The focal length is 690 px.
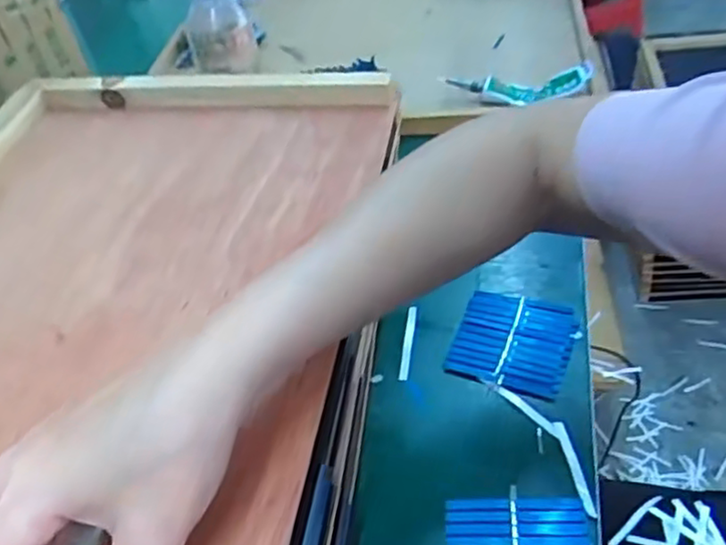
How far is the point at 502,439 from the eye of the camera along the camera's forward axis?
42.8cm

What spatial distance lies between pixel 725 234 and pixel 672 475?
1.017 meters

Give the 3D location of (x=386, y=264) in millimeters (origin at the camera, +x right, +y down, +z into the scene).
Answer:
(10, -4, 303)

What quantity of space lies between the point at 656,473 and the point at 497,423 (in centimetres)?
89.0

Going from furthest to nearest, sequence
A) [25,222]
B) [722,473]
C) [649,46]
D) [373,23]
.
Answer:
[649,46], [722,473], [373,23], [25,222]

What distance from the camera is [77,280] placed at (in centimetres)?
40.8

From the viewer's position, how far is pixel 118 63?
131.5cm

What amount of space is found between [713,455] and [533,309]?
2.919 ft

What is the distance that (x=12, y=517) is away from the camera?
0.752ft

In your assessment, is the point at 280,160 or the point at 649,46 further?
the point at 649,46

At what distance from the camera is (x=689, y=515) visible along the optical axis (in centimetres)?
50.8

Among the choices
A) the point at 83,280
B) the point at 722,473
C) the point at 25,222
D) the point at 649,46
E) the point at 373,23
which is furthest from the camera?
the point at 649,46

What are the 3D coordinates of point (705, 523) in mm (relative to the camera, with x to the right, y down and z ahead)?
(246, 180, 499)

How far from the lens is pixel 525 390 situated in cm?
44.0

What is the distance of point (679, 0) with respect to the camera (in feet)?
8.248

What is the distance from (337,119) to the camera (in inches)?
19.45

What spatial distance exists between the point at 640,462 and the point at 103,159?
3.411 feet

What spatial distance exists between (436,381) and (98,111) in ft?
1.101

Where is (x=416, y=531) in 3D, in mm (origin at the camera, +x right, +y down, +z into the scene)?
(31, 149, 399)

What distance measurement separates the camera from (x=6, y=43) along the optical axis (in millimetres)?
655

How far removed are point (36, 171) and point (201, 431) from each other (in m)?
0.328

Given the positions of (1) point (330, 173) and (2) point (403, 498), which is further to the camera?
(1) point (330, 173)

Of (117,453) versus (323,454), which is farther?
(323,454)
